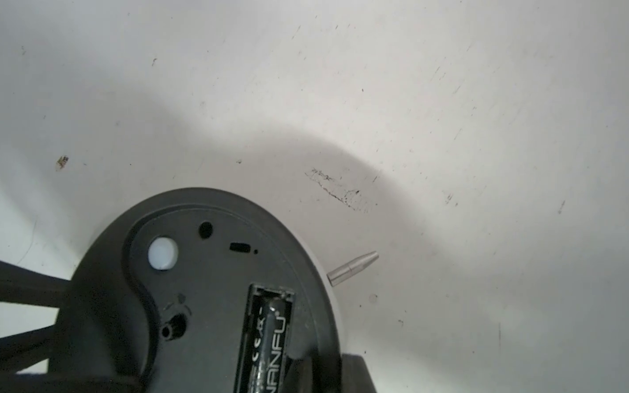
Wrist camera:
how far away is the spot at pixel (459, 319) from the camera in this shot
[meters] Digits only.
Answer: 0.134
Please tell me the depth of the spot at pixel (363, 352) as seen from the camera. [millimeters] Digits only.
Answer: 137
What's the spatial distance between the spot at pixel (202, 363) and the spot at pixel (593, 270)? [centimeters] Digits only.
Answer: 15.8
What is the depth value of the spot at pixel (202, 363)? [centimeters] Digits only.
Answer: 9.8
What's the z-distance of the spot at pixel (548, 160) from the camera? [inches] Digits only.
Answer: 5.6
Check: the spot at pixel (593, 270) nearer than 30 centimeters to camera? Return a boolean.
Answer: true
